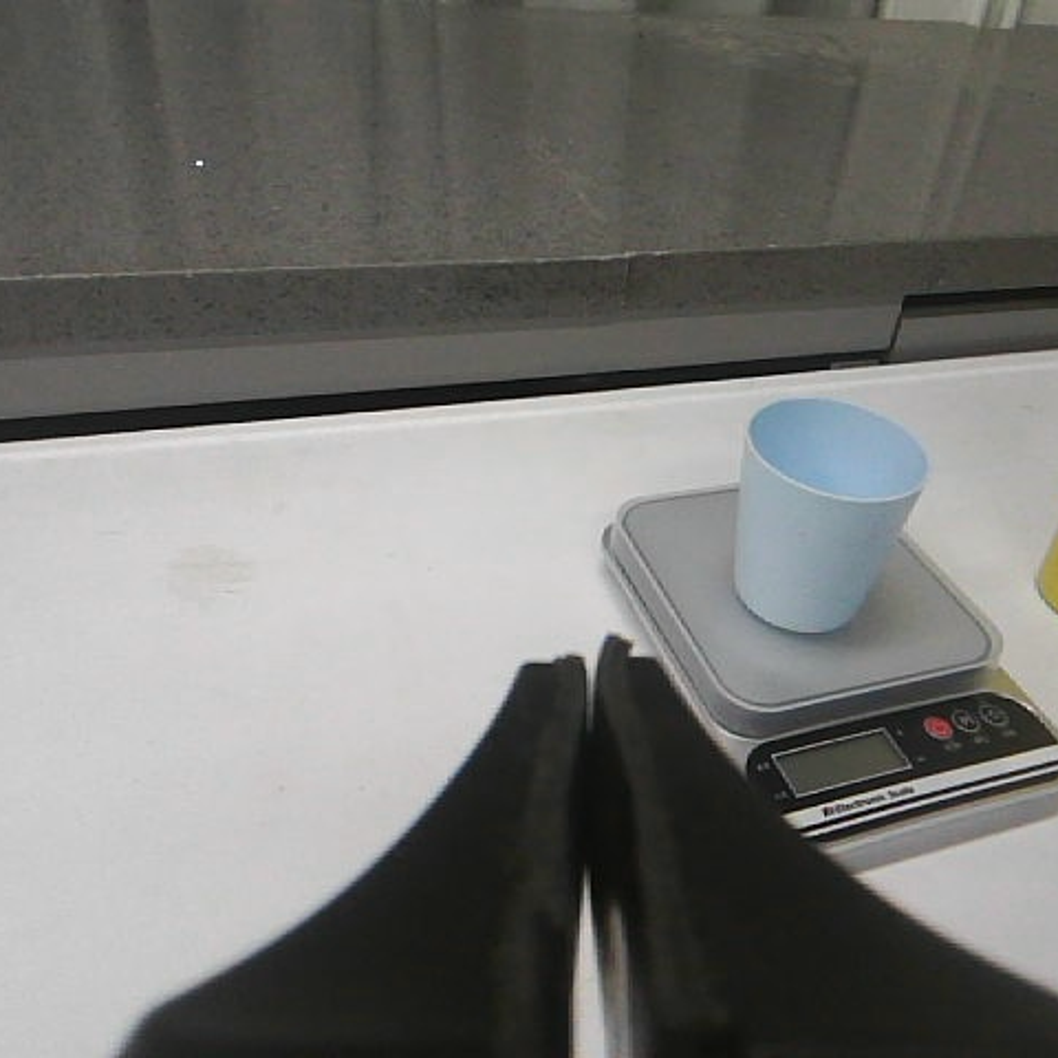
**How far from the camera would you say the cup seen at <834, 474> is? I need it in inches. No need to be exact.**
~19 inches

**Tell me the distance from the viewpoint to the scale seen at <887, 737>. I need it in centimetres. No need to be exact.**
~45 centimetres

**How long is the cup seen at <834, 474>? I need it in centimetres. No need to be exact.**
~10 centimetres

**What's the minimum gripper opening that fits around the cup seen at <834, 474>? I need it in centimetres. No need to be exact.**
~6 centimetres

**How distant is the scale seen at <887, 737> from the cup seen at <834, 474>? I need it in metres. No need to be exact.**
~0.11 metres

